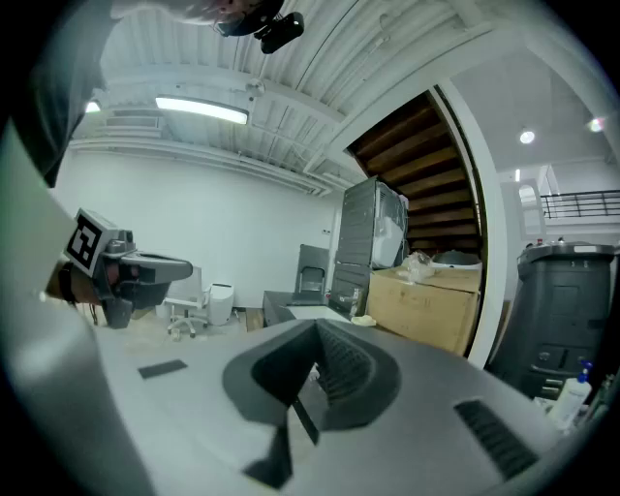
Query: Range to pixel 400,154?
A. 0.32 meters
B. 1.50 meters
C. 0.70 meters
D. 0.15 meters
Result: B
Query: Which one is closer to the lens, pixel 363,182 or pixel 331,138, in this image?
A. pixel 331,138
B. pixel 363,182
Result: B
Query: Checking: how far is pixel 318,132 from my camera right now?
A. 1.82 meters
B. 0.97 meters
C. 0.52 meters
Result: A
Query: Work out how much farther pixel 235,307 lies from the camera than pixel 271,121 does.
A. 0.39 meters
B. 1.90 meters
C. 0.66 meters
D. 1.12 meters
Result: C
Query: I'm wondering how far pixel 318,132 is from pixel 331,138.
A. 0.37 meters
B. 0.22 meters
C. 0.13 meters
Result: A
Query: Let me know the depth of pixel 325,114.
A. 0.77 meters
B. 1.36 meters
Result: B
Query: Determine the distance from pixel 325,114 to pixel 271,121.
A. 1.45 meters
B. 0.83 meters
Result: B
